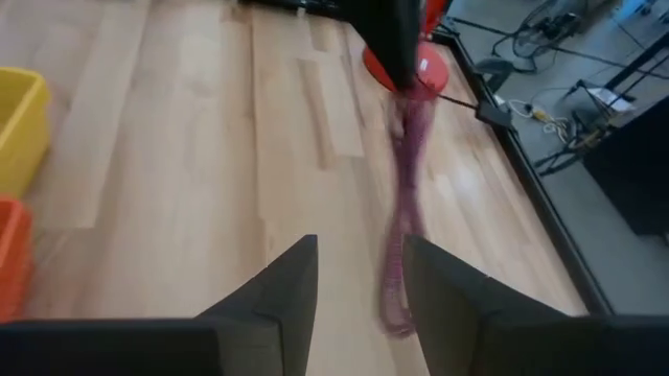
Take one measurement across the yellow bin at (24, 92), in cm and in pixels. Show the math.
Actual span ≈ 9.8 cm
Edge pixels: (25, 70), (25, 191)
Apparent span = 191 - 70 = 121 px
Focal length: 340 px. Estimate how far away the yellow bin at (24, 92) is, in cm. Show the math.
Depth = focal length · actual span / apparent span = 340 · 9.8 / 121 = 27.5 cm
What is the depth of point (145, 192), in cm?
31.4
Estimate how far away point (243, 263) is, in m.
0.306
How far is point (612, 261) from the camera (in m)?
1.797
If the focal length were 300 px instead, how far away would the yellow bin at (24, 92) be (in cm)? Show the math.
Depth = focal length · actual span / apparent span = 300 · 9.8 / 121 = 24.3 cm
